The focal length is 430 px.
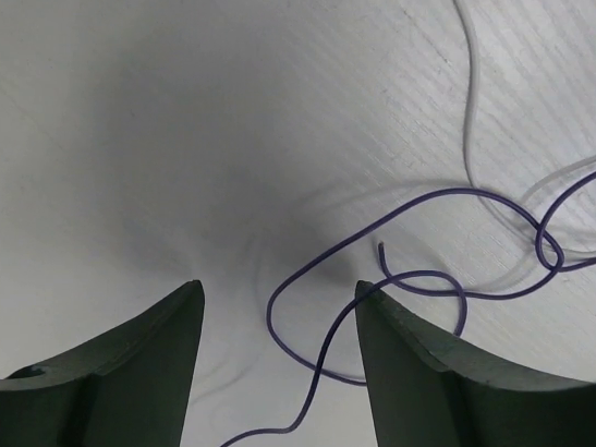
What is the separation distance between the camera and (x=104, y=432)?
0.07 meters

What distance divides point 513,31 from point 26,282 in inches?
7.14

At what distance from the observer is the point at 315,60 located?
0.12m

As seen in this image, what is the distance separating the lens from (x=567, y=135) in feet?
0.42

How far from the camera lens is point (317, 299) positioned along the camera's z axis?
0.16 meters

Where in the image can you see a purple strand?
(270, 314)

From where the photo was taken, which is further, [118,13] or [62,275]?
[62,275]

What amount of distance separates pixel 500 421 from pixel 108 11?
124 millimetres

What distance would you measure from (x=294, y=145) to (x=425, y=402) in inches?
3.17

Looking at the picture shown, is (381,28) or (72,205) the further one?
(72,205)

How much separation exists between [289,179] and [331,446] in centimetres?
14.8

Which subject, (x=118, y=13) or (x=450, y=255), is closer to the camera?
(x=118, y=13)

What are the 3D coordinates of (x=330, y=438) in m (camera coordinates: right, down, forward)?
(0.016, 0.106, 0.207)

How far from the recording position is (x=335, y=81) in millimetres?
120

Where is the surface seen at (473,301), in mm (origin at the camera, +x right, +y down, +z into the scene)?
(65, 29, 160)

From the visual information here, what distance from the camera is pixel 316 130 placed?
12.7 centimetres

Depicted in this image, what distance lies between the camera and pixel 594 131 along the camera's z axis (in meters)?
0.13

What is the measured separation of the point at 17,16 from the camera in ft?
0.37
